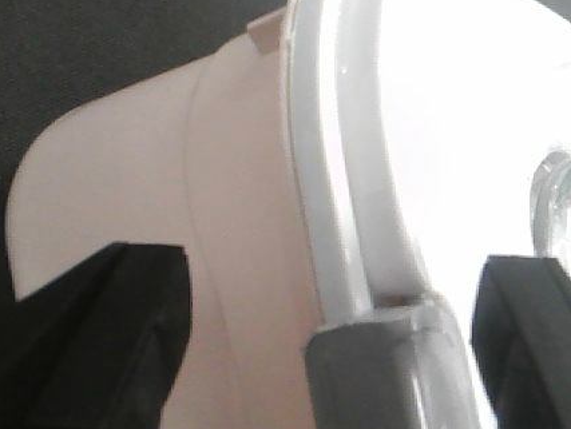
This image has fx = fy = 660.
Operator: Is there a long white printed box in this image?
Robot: No.
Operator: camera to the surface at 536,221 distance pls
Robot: 0.185 m.
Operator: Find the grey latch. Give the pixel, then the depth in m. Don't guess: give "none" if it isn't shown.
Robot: 392,400, 0.108 m
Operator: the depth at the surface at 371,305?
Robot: 0.124 m.
